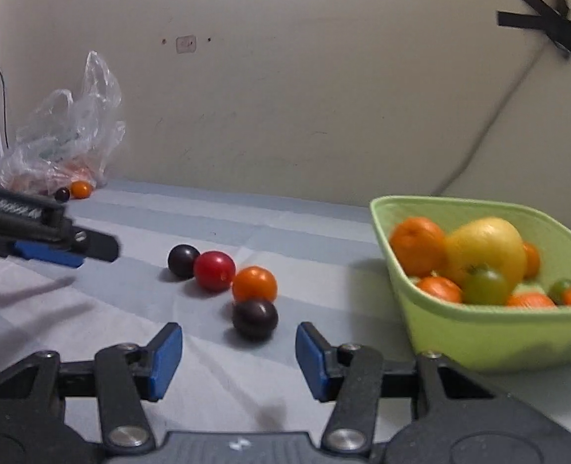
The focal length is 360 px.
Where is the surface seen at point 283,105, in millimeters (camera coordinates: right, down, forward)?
(0, -162, 456)

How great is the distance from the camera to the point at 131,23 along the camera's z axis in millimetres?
470

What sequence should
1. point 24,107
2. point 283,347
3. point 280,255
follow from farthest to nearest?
point 24,107, point 280,255, point 283,347

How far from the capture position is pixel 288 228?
1.236 ft

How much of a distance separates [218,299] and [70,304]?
11.4cm

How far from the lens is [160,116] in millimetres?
518

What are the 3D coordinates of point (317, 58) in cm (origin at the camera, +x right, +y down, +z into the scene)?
(4.4, -21.2, 41.8)

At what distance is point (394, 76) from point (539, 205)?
9.48 inches

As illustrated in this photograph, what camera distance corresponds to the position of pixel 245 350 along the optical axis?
0.663ft

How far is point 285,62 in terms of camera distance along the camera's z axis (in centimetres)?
43.2

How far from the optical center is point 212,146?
51.1 centimetres

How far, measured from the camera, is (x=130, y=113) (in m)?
0.533

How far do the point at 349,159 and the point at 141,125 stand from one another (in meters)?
0.323

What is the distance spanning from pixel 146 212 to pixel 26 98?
48.2 cm

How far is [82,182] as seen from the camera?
0.490m

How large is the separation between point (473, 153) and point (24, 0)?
0.846 m

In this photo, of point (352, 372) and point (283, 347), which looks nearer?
point (352, 372)

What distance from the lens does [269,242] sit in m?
0.340

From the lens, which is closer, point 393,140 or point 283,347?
point 283,347

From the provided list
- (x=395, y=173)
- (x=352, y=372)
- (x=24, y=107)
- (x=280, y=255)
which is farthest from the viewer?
(x=24, y=107)

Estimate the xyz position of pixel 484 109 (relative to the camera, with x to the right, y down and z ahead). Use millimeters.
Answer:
(238, -143, 374)

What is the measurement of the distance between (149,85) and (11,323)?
0.417 meters

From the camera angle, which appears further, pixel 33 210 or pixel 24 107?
pixel 24 107
